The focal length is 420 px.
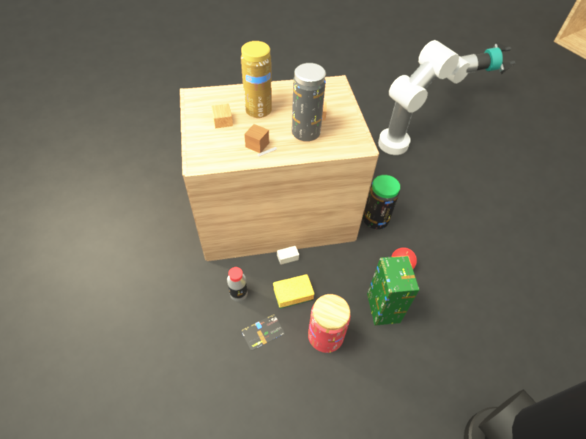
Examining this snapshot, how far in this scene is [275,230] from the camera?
101.7 cm

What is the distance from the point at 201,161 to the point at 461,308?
2.296ft

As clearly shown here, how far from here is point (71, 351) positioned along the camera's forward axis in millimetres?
920

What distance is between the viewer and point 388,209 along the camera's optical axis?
1.073 m

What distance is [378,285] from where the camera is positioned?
92.2cm

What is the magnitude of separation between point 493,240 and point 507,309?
206mm

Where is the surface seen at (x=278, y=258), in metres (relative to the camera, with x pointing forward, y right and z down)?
(1.074, -0.037, 0.101)

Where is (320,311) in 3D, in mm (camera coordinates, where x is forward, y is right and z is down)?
(847, 56, 187)

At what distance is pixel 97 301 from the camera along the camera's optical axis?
0.993 meters

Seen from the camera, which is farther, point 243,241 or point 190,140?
point 243,241

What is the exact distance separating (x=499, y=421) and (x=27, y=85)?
172.1cm

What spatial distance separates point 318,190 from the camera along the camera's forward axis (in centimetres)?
92.5

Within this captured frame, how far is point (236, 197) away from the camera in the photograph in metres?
0.895

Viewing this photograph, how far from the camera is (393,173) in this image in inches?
50.31

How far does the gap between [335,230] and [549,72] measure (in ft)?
3.992

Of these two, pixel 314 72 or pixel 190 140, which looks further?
pixel 190 140

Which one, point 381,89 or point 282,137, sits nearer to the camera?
point 282,137
